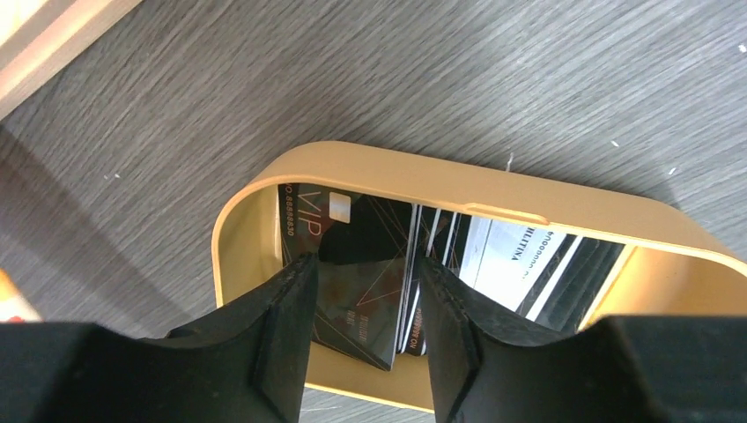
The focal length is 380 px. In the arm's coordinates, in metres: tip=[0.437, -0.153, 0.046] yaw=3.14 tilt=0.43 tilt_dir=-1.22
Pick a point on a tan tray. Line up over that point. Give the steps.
Tan tray: at (683, 275)
Going straight down, the gripper lands at: (368, 255)
Error right in the image ≈ 0.122 m
Error up in the image ≈ -0.005 m
Image right, in the arm's axes = (cos(yaw), sin(yaw)) = (cos(3.14), sin(3.14)) = (-1.000, 0.002)
Image up, in the arm's axes = (-sin(yaw), cos(yaw)) = (-0.002, -1.000)
Move = error right × image right + error up × image up = 0.122 × (-1.000, 0.002) + (-0.005) × (-0.002, -1.000) = (-0.122, 0.005) m
Target = tip + move = (0.437, -0.153) + (-0.122, 0.005) = (0.315, -0.148) m
Distance to move = √((-0.122)² + 0.005²) = 0.122 m
Lined up already (within 0.02 m)? 0.122 ≥ 0.02, so no
